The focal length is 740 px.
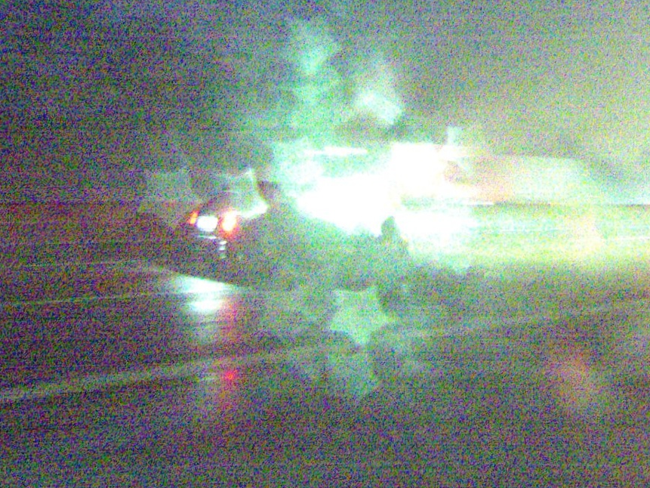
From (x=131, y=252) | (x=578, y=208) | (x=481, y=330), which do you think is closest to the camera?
(x=481, y=330)

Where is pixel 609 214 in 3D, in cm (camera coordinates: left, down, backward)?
(-1160, -113, -2908)

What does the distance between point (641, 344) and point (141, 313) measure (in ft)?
17.1

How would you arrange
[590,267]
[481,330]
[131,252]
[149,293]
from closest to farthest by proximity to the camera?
1. [481,330]
2. [149,293]
3. [131,252]
4. [590,267]

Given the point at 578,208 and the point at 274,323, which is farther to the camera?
the point at 578,208

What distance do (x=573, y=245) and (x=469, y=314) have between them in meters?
10.3

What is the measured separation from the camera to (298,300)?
937 centimetres

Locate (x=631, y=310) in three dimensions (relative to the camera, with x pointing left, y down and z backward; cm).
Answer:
(-385, 82, -901)

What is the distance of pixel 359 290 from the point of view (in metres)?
10.2

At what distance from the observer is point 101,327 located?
7.59 meters

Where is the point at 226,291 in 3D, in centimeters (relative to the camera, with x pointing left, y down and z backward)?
(125, 58, -994)

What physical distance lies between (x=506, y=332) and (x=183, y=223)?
17.3 ft

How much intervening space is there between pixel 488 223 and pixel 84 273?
16.3 m

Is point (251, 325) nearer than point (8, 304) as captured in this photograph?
Yes

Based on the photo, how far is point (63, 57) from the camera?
46.0 inches

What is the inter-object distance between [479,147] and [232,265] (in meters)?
32.9

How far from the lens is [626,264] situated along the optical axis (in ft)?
45.8

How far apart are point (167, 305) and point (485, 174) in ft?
118

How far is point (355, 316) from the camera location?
8.16 m

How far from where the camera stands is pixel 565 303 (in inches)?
361

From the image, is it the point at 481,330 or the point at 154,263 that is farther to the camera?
the point at 154,263

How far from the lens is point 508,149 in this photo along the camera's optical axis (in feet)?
146

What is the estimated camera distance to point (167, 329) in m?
7.55
